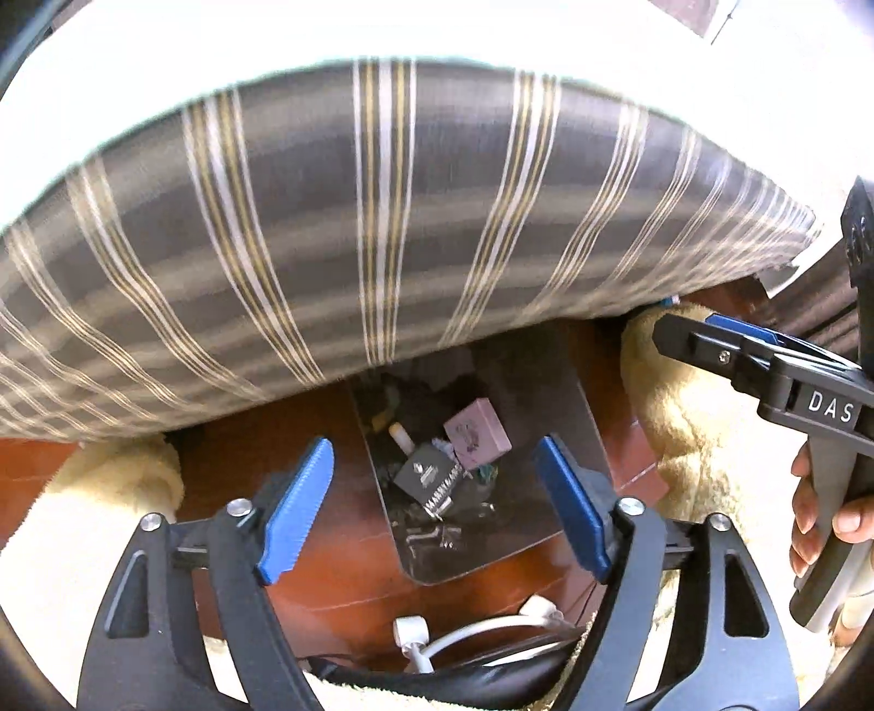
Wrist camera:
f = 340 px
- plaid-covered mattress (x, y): (383, 246)
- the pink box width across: 2.8 inches
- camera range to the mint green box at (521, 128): Not in view
